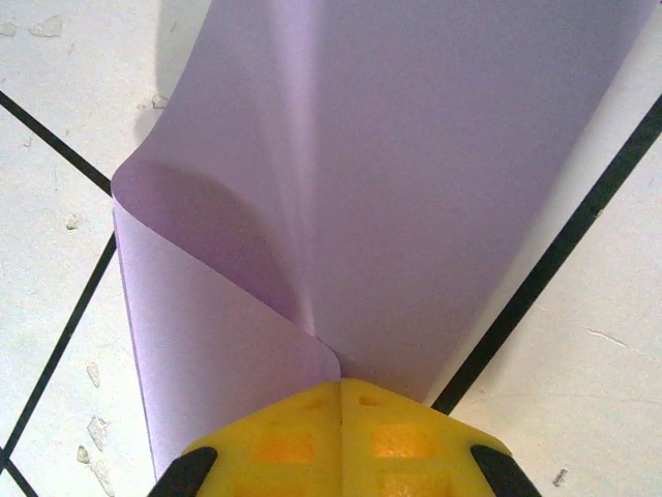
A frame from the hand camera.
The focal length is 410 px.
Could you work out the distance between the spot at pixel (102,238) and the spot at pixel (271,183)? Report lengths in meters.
0.060 meters.
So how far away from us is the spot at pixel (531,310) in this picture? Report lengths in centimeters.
8.2 centimeters.
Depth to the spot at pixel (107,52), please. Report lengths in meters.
0.125 meters.
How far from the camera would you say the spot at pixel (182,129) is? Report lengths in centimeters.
11.4 centimeters.
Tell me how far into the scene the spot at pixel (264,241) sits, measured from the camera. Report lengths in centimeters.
10.4 centimeters.
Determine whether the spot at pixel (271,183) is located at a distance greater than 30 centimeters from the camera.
No.
